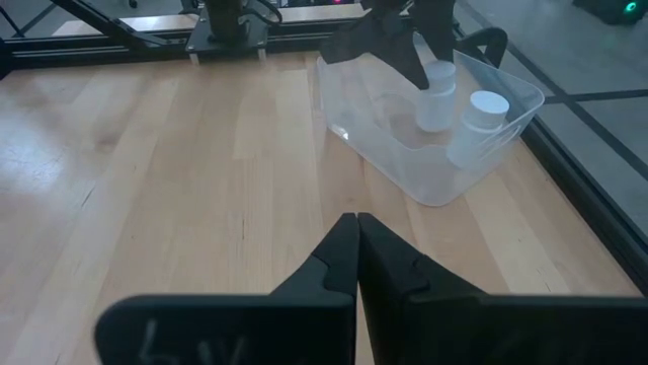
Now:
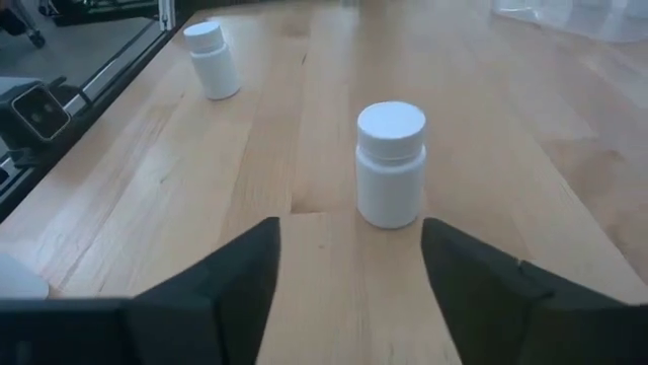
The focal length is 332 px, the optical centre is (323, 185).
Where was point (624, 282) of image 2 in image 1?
out of view
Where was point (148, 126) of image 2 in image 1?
out of view
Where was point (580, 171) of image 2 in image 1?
out of view
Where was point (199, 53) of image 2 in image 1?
out of view
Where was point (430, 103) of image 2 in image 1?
hidden
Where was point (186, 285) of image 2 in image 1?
on the gripper
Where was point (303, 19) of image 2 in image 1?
[128, 99]
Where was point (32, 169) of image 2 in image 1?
out of view
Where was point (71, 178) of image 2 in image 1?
out of view
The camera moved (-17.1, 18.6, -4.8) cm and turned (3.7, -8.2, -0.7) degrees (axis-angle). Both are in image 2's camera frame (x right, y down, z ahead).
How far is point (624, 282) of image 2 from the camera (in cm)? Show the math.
In image 1: out of view, so can't triangulate
Estimated depth ≈ 16.8 cm
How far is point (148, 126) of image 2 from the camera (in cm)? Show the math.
In image 1: out of view, so can't triangulate
Estimated depth ≈ 34.7 cm
